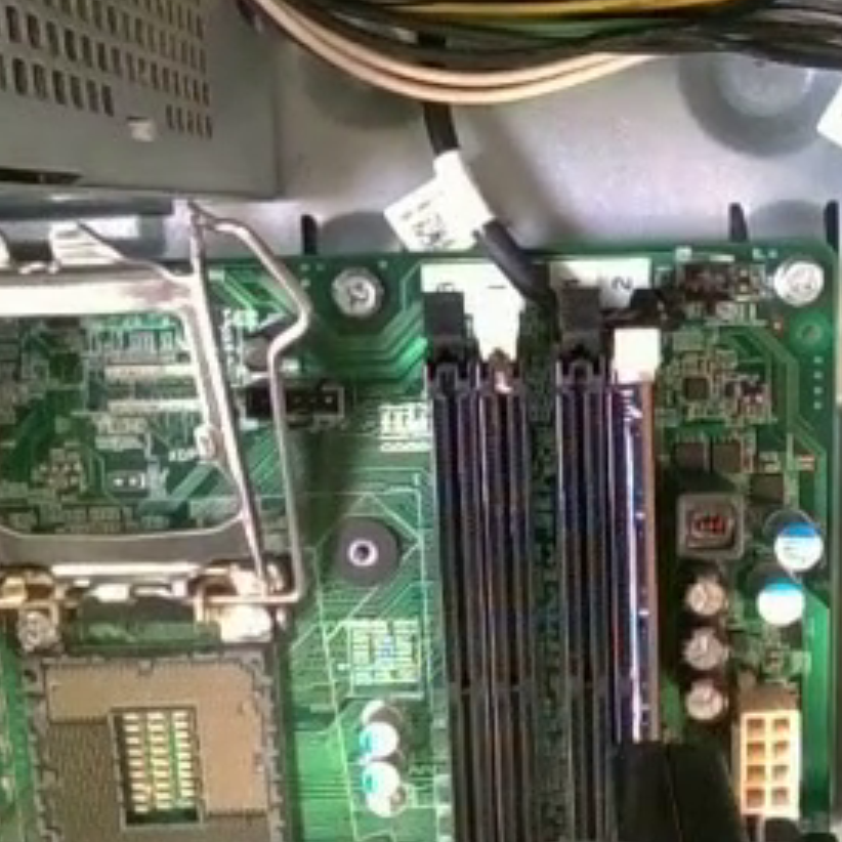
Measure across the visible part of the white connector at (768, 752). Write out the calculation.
Actual size ≈ 2.2 cm
Opposite edges: (768, 683), (768, 818)
Apparent size = 818 − 683 = 135 px
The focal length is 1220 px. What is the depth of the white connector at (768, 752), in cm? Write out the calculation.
Depth = focal length × actual size / apparent size = 1220 × 2.2 / 135 = 19.9 cm
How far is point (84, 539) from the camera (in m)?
0.20
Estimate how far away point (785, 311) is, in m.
0.20
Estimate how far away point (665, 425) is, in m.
0.20
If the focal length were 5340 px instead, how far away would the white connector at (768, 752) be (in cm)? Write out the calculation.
Depth = focal length × actual size / apparent size = 5340 × 2.2 / 135 = 87.0 cm
